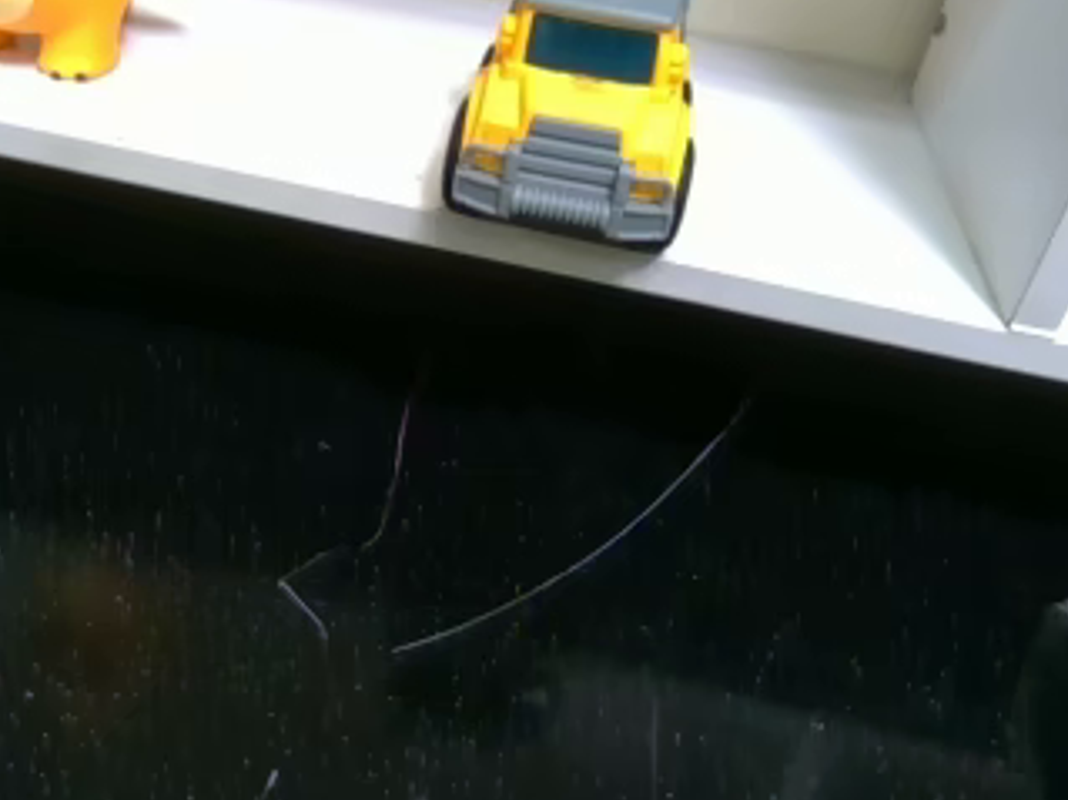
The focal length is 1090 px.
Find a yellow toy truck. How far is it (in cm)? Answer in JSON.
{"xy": [570, 148], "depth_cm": 26.3}
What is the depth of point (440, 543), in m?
0.326
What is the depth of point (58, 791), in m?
0.247
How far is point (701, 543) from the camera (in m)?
0.339
